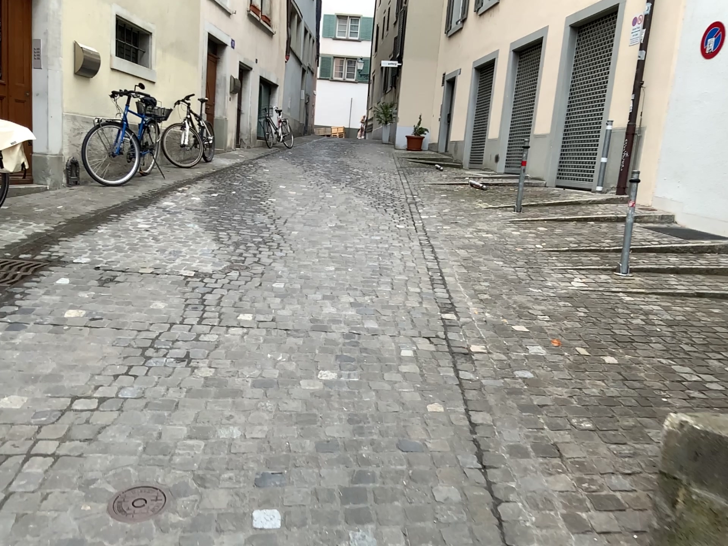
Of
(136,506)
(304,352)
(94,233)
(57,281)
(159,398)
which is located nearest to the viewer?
(136,506)

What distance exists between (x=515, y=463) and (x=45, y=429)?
1756 mm

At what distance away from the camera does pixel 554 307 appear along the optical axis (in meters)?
4.07

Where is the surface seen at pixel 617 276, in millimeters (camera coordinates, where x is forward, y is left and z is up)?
(4980, -2131, -21)

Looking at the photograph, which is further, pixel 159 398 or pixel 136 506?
pixel 159 398

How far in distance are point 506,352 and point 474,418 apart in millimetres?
786

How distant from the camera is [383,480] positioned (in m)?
2.10

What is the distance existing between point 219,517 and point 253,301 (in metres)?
1.93

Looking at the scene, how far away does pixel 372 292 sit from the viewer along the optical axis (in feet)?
13.3

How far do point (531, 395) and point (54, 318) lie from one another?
8.18 feet

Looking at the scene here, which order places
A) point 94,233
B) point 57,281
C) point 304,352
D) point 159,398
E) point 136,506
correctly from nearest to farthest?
point 136,506 → point 159,398 → point 304,352 → point 57,281 → point 94,233

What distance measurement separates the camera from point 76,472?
204 cm

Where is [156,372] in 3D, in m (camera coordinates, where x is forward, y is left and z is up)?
(2.74, 0.91, -0.45)

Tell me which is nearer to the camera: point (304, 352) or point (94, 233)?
point (304, 352)

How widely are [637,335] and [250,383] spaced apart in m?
2.38

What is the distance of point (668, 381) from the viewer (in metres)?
3.06

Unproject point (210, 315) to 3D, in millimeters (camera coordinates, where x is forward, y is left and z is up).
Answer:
(3436, 838, -241)

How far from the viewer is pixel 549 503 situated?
80.3 inches

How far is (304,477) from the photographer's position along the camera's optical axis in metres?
2.09

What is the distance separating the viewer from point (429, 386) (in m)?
2.80

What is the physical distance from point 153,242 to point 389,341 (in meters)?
2.43

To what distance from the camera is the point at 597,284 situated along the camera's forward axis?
4684mm

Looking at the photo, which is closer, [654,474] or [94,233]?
[654,474]
